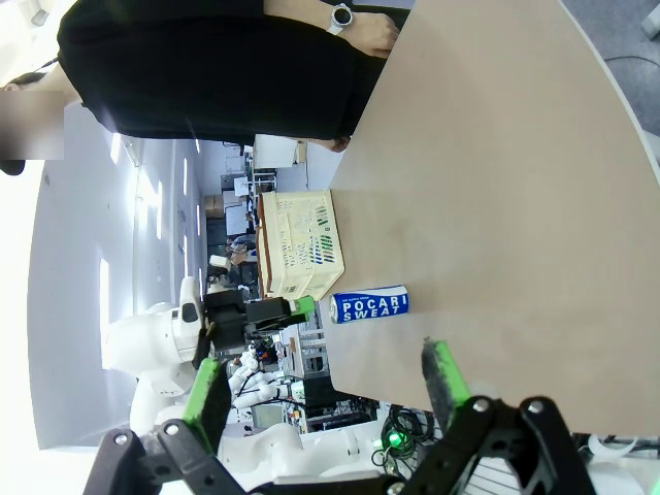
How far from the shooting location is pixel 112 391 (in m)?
2.75

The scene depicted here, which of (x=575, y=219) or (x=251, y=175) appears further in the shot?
(x=251, y=175)

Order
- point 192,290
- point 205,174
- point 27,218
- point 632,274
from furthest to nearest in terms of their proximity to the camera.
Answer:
point 205,174 > point 27,218 > point 192,290 > point 632,274

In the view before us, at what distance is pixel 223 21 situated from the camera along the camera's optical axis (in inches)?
21.45

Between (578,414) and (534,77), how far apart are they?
1.003 ft

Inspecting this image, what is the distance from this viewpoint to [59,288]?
88.72 inches

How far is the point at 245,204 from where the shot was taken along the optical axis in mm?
4659

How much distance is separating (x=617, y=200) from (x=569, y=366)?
14.6 cm

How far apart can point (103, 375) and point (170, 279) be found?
1.84m

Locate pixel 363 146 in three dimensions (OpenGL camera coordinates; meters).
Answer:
(0.060, 0.229, -0.767)

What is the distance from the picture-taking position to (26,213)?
1.88 meters

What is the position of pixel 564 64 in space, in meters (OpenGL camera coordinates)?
(0.197, 0.164, -0.250)

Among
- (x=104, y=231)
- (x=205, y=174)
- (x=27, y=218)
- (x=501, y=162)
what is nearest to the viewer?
(x=501, y=162)

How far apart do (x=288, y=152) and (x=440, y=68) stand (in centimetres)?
263.8

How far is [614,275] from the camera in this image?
0.744ft

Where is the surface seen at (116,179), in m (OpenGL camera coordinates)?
(-2.164, 0.744, -3.219)

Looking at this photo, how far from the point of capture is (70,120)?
241.2 cm

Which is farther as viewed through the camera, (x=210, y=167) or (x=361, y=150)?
(x=210, y=167)

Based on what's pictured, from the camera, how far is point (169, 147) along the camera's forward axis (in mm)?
4546

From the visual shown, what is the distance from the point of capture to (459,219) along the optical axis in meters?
0.44

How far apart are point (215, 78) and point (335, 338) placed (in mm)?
757

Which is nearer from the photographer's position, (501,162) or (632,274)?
(632,274)

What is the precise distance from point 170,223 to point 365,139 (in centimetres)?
434.2
